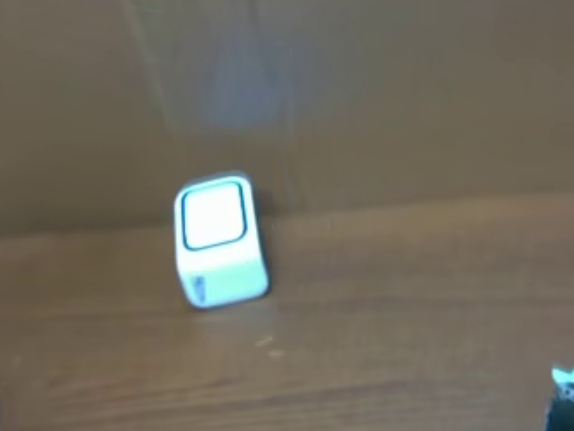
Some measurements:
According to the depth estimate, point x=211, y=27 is 61.0 centimeters from the camera.
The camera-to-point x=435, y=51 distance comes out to 58.5 centimeters.
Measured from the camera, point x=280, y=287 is 62.6 centimeters away.
